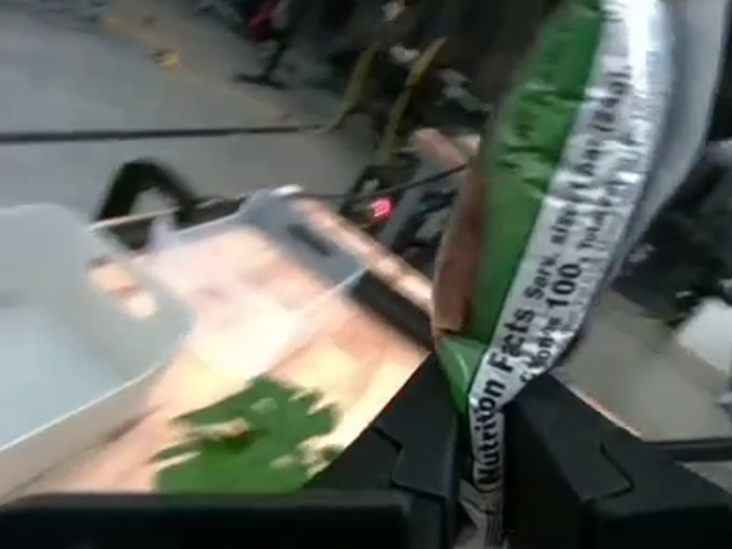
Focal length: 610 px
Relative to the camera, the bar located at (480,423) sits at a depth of eight centimetres.
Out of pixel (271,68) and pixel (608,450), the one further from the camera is pixel (271,68).
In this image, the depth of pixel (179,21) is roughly four hundred thirty-two centimetres.
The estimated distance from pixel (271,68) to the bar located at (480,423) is four hundred thirty-eight centimetres.
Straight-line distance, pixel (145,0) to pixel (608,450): four hundred ninety-two centimetres.
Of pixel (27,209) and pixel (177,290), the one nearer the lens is pixel (27,209).
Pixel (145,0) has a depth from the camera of four hundred thirty-four centimetres.
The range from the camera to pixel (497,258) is eight centimetres.
